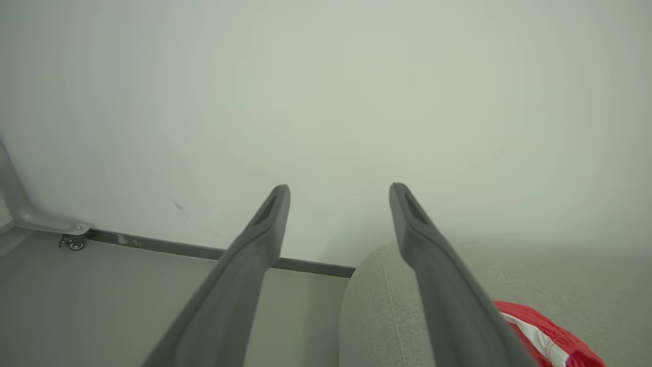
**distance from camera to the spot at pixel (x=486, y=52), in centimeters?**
46.2

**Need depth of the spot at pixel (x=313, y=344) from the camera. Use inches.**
25.7

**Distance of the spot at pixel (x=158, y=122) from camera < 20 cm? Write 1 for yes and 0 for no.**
0

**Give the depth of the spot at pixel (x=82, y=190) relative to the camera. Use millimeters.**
689

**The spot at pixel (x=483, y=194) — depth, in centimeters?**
62.8

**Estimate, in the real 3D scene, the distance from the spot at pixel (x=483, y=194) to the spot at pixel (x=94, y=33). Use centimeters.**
93.4

